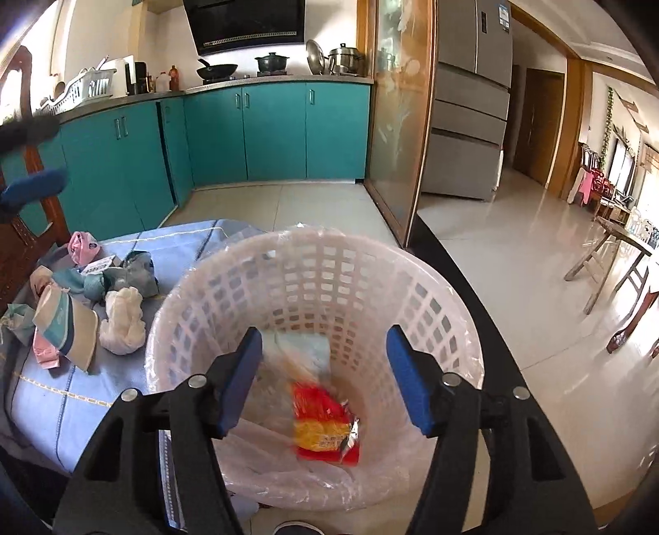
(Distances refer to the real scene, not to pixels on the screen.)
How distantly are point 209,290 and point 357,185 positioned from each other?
5.457ft

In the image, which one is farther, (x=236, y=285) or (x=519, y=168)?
(x=519, y=168)

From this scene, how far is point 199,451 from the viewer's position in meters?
0.045

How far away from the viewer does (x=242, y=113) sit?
1.361 meters

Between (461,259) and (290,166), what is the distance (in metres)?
1.233

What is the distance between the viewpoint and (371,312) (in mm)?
308

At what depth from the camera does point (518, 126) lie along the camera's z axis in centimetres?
289.6

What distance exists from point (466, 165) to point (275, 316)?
5.940 ft

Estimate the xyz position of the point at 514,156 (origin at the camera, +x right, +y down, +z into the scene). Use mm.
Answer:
(3313, -1948, 3228)

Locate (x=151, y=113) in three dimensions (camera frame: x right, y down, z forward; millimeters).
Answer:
(-918, -811, 912)

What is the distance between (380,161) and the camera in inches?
54.66

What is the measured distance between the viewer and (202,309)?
0.225m

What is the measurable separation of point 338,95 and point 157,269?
5.100 ft

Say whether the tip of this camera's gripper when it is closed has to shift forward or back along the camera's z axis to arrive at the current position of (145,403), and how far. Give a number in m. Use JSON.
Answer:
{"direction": "back", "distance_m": 0.068}

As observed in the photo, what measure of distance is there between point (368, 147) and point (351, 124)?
0.204 m

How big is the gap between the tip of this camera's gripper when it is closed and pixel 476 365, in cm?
12.4

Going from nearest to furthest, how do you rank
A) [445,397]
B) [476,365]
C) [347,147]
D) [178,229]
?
[445,397] < [476,365] < [178,229] < [347,147]

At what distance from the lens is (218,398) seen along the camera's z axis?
6.8 cm

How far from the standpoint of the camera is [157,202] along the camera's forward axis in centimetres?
114.0

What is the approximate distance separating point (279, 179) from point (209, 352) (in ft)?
5.359

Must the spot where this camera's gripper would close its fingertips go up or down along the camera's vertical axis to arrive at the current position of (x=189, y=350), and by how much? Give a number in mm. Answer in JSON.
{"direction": "down", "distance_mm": 39}

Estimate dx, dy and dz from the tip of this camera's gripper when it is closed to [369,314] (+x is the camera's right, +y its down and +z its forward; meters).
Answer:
(0.053, 0.022, 0.179)

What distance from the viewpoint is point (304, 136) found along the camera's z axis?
1.511m

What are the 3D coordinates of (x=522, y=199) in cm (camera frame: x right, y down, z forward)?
(207.0, -71.3, 201.6)

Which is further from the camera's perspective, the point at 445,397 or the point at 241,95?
the point at 241,95

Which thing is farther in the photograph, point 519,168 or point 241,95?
point 519,168

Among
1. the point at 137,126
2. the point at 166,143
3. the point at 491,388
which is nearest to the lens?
the point at 491,388
